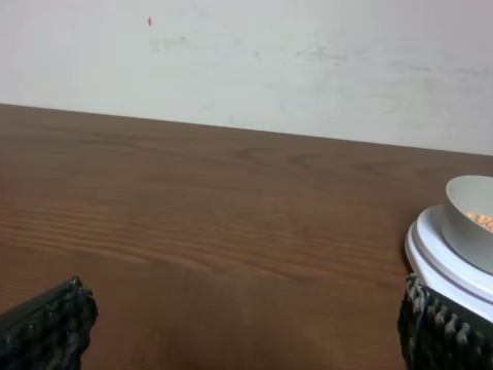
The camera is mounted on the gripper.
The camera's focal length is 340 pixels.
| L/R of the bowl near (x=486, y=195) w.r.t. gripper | right |
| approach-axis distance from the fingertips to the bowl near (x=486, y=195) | 23.8 cm |
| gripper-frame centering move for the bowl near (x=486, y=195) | 24.9 cm right, 9.1 cm down |
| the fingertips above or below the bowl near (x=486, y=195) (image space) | below |
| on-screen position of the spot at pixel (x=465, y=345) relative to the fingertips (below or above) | below |
